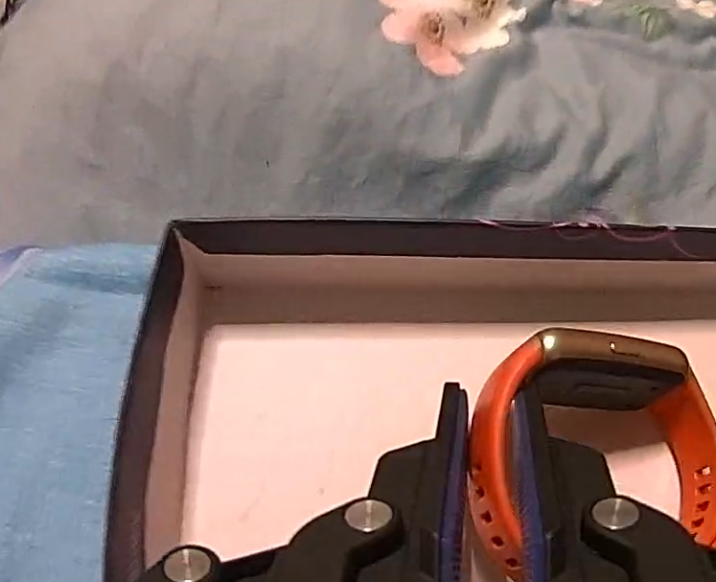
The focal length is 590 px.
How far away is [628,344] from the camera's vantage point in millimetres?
123

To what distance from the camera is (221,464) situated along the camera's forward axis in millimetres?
148

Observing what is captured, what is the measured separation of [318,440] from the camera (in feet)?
0.493

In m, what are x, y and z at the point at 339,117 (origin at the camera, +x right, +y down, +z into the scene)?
(-0.012, -0.094, 0.314)

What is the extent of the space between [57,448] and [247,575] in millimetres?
105

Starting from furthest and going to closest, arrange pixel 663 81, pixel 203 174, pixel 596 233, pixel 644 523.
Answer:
pixel 663 81 → pixel 203 174 → pixel 596 233 → pixel 644 523

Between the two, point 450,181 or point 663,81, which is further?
point 663,81

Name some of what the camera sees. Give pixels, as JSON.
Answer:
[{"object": "orange smartwatch", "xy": [610, 445]}]

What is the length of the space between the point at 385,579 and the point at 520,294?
0.111 m

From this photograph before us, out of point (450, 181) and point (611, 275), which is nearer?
point (611, 275)

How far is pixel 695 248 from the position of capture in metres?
0.150

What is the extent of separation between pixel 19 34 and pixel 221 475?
0.352 metres

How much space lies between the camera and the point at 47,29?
0.326 metres

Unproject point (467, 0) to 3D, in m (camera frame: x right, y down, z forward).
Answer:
(0.074, -0.217, 0.398)

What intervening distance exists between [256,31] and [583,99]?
21.7 centimetres

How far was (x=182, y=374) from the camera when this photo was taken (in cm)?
15.5

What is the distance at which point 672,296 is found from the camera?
0.536 feet

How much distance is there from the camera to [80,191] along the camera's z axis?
292 mm
